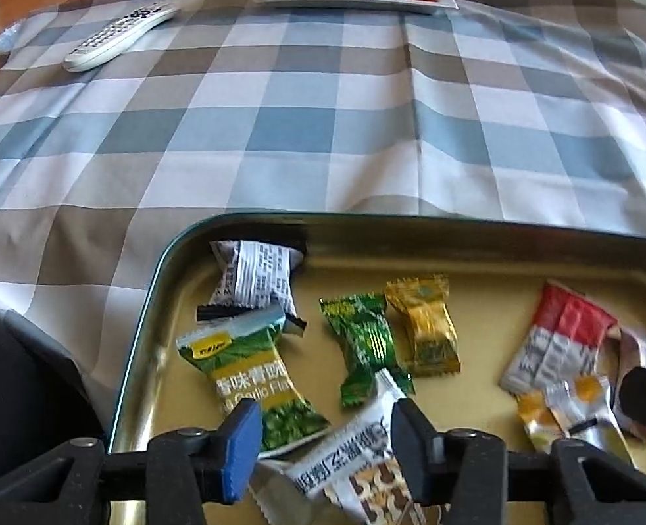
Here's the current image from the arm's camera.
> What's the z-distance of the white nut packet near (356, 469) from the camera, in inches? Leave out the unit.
7.1
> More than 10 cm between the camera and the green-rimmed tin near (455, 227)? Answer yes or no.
Yes
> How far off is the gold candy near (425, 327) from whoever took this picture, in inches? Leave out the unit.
8.8
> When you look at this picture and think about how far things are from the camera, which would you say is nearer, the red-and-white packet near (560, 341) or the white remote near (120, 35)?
red-and-white packet
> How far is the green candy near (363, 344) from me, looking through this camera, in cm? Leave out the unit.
22.0
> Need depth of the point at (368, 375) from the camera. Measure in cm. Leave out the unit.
21.4
